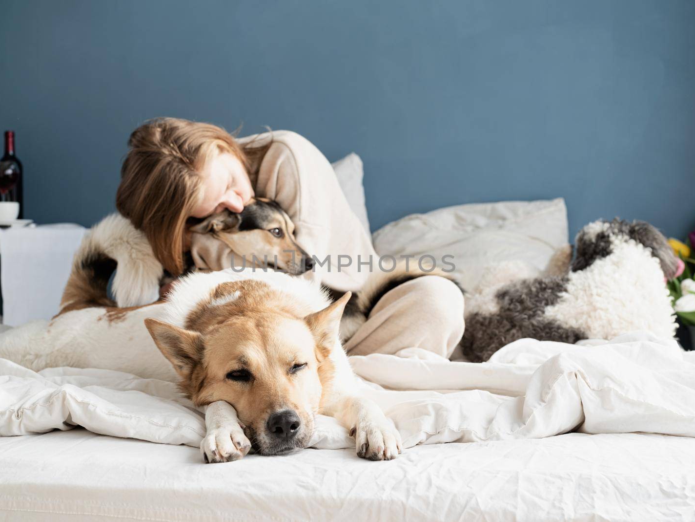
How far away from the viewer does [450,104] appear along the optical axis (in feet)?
9.48

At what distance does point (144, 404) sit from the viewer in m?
1.19

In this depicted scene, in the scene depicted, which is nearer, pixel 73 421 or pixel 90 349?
pixel 73 421

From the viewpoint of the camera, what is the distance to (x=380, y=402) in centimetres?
132

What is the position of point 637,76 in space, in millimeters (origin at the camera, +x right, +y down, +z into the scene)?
(1336, -850, 2772)

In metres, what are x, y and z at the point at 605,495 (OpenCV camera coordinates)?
(0.38, 0.35, 0.88)

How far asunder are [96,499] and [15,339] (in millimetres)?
840

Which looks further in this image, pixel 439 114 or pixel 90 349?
pixel 439 114

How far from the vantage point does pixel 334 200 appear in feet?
7.37

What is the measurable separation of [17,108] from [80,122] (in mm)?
350

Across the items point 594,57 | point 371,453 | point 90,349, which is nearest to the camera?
point 371,453

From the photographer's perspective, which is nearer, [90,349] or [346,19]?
[90,349]

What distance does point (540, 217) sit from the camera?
2.62m

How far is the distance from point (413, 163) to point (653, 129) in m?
1.11

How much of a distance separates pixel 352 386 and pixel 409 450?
0.29 meters

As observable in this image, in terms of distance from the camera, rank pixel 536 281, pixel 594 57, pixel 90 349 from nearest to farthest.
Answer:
pixel 90 349
pixel 536 281
pixel 594 57

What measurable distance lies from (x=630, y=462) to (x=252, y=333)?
2.28 feet

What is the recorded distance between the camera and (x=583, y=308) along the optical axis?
1938mm

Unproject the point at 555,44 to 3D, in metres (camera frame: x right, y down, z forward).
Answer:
(0.97, -1.01, 2.80)

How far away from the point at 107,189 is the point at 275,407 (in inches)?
96.2

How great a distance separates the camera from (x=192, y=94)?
3048mm

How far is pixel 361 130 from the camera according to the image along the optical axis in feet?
9.71

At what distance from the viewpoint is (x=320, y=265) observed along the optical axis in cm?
200
